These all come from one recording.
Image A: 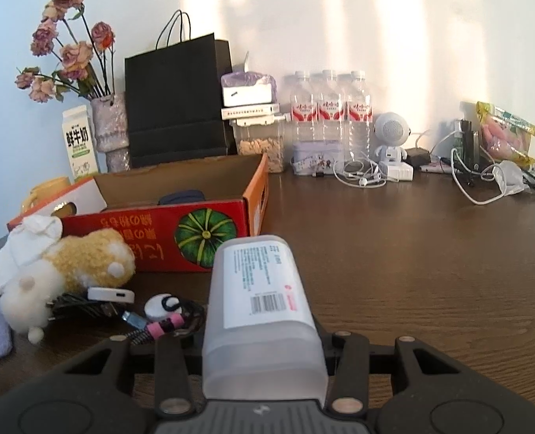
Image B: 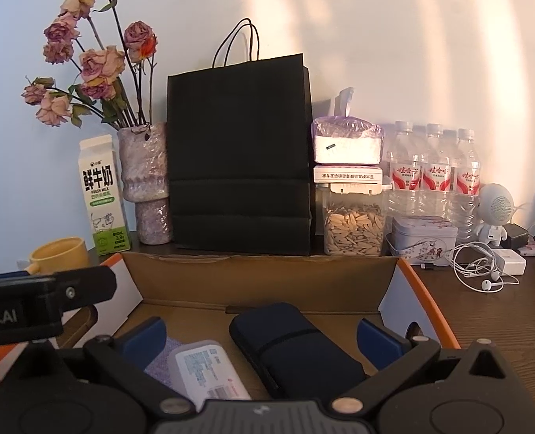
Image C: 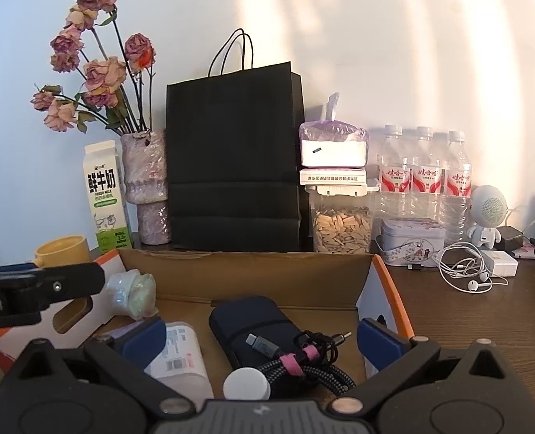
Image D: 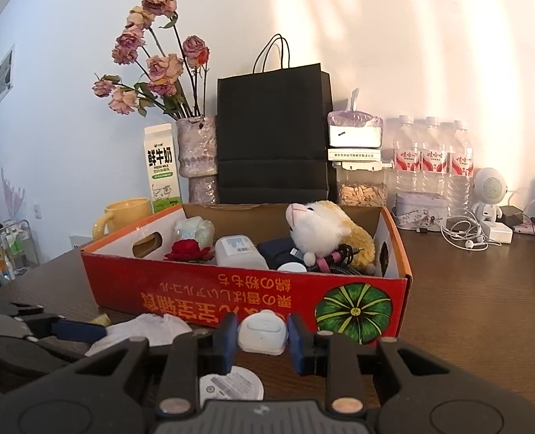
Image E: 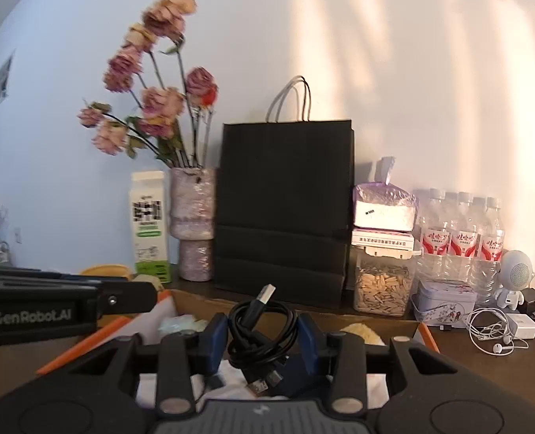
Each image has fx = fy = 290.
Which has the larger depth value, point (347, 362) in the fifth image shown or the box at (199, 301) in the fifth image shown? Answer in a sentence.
Of the pair point (347, 362) in the fifth image shown and the box at (199, 301) in the fifth image shown, the one farther out is the box at (199, 301) in the fifth image shown.
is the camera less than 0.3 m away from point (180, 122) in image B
No.
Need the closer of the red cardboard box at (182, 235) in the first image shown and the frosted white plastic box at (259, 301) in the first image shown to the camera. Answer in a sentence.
Between the red cardboard box at (182, 235) in the first image shown and the frosted white plastic box at (259, 301) in the first image shown, the one that comes first in depth is the frosted white plastic box.
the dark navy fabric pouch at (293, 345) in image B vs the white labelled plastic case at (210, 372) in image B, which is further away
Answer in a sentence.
In terms of distance to the camera, between the dark navy fabric pouch at (293, 345) in image B and the white labelled plastic case at (210, 372) in image B the larger belongs to the dark navy fabric pouch.
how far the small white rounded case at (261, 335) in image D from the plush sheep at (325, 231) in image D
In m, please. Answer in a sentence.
The distance from the small white rounded case at (261, 335) in image D to the plush sheep at (325, 231) in image D is 0.171 m.
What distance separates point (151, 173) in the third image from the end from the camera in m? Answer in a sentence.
Point (151, 173) in the third image from the end lies at roughly 0.550 m from the camera.
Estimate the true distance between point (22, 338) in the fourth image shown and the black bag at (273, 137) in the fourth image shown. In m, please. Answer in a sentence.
The direct distance between point (22, 338) in the fourth image shown and the black bag at (273, 137) in the fourth image shown works out to 0.568 m.
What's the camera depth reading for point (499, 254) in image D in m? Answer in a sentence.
The camera is separated from point (499, 254) in image D by 0.378 m.
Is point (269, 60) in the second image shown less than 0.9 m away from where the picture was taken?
Yes.
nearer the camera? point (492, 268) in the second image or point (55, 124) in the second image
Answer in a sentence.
Of point (55, 124) in the second image and point (492, 268) in the second image, the one nearer the lens is point (492, 268) in the second image.
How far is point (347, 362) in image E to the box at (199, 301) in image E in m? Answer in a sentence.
The Euclidean distance from point (347, 362) in image E to the box at (199, 301) in image E measures 0.318 m.
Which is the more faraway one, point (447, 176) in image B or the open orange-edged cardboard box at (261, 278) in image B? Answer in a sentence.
Of point (447, 176) in image B and the open orange-edged cardboard box at (261, 278) in image B, the one sitting further away is point (447, 176) in image B.
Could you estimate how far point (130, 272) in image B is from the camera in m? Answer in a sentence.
In camera coordinates, point (130, 272) in image B has a depth of 0.336 m.
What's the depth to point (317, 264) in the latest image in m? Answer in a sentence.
From the lens, point (317, 264) in the latest image is about 0.500 m away.
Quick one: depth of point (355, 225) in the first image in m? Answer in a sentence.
The camera sees point (355, 225) in the first image at a depth of 0.357 m.
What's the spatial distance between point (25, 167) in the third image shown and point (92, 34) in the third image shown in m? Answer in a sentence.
The Euclidean distance from point (25, 167) in the third image shown to point (92, 34) in the third image shown measures 0.603 m.
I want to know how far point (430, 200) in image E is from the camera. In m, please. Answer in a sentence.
Seen from the camera, point (430, 200) in image E lies at a depth of 0.508 m.
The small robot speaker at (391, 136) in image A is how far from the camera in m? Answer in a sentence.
The small robot speaker at (391, 136) in image A appears at a camera distance of 0.605 m.
